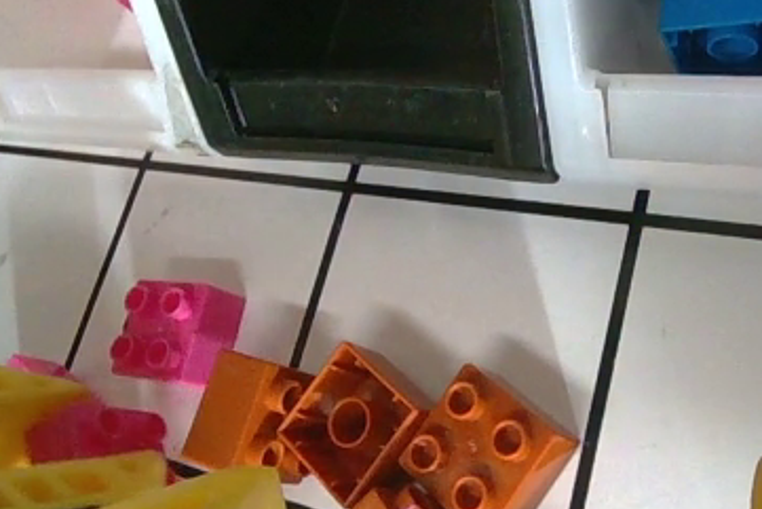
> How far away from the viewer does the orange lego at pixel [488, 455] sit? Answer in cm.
around 20.4 centimeters
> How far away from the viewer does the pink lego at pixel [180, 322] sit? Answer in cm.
around 26.1 centimeters
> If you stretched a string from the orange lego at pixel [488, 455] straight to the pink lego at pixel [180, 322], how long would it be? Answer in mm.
around 115 millimeters
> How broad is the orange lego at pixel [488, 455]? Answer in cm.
around 3.5 centimeters
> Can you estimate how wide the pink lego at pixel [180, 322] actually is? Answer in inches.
around 1.4 inches
